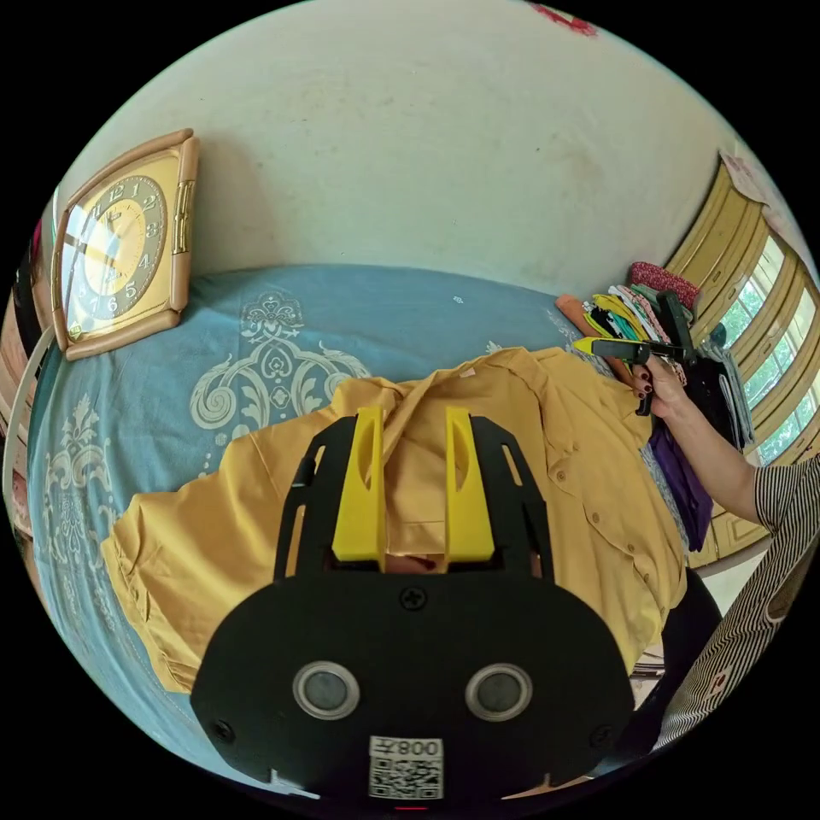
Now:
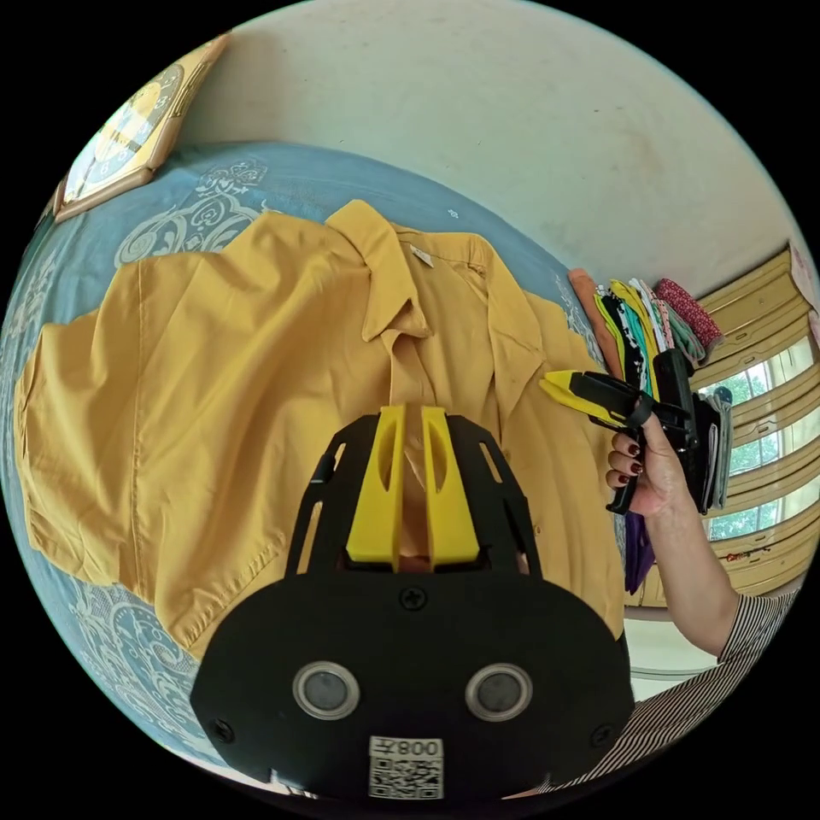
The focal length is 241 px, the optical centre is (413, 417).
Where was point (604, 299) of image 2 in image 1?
[592, 314]
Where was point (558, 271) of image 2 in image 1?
[547, 305]
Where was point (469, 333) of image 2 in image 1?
[515, 410]
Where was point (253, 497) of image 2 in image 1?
hidden
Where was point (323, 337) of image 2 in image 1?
[434, 457]
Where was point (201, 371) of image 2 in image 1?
hidden
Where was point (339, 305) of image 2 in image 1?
[433, 429]
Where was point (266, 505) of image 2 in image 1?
hidden
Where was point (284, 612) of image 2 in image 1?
on the gripper
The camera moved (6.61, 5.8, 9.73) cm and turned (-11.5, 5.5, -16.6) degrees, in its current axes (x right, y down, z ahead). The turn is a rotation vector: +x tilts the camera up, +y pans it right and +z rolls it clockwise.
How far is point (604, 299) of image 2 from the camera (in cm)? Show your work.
In image 1: (592, 314)
Lens distortion: too large to triangulate
Estimated depth ~ 51.9 cm
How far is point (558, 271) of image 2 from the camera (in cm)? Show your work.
In image 1: (547, 305)
Lens distortion: too large to triangulate
Estimated depth ~ 56.6 cm
